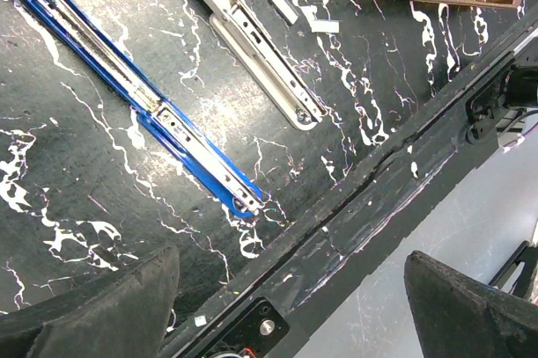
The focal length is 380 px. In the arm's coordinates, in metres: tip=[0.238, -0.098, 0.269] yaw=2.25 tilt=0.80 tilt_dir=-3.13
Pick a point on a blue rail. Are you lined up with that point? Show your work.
Blue rail: pixel (150, 111)
Going straight down, the gripper lands at: (147, 166)
Gap right in the image ≈ 0.002 m
Gap up in the image ≈ 0.050 m
Image right, in the arm's axes = (cos(yaw), sin(yaw)) = (cos(2.25), sin(2.25)) = (-0.628, 0.778)
Image up, in the arm's axes = (-sin(yaw), cos(yaw)) = (-0.778, -0.628)
Move = gap right * image right + gap up * image up = 0.002 * (-0.628, 0.778) + 0.050 * (-0.778, -0.628) = (-0.040, -0.030) m
Goal = tip + move = (0.238, -0.098) + (-0.040, -0.030) = (0.198, -0.128) m
Distance to move = sqrt((-0.040)^2 + (-0.030)^2) = 0.050 m
Lined up (within 0.02 m)? 0.050 >= 0.02, so no
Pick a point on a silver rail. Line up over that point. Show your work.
Silver rail: pixel (264, 58)
Going straight down, the gripper lands at: (147, 166)
Gap right in the image ≈ 0.110 m
Gap up in the image ≈ 0.098 m
Image right, in the arm's axes = (cos(yaw), sin(yaw)) = (cos(2.25), sin(2.25)) = (-0.628, 0.778)
Image up, in the arm's axes = (-sin(yaw), cos(yaw)) = (-0.778, -0.628)
Move = gap right * image right + gap up * image up = 0.110 * (-0.628, 0.778) + 0.098 * (-0.778, -0.628) = (-0.145, 0.024) m
Goal = tip + move = (0.238, -0.098) + (-0.145, 0.024) = (0.093, -0.074) m
Distance to move = sqrt((-0.145)^2 + 0.024^2) = 0.147 m
Lined up already (within 0.02 m)? 0.147 >= 0.02, so no
